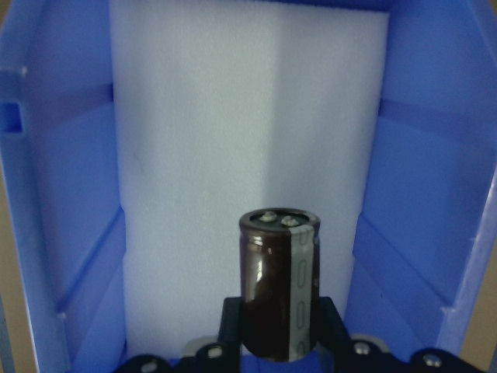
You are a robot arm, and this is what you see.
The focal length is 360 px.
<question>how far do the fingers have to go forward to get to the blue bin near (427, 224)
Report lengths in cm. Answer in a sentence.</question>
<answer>The blue bin lies ahead of the gripper tips, along the gripper axis, by 3.0 centimetres.</answer>
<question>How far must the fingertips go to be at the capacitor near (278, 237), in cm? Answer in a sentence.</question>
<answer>From the fingertips, the distance to the capacitor comes to 5.1 centimetres.</answer>
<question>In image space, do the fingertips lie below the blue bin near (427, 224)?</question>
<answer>Yes.</answer>
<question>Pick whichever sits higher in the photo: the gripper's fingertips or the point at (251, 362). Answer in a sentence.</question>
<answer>In the photo, the gripper's fingertips appear higher than the point at (251, 362).</answer>
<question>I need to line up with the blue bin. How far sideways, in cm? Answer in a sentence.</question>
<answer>The left-right offset of the blue bin with respect to the end effector is 8.0 centimetres to the right.</answer>
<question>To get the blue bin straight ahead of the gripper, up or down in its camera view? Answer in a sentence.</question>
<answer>To face the blue bin head-on, the arm should shift in its camera frame up.</answer>
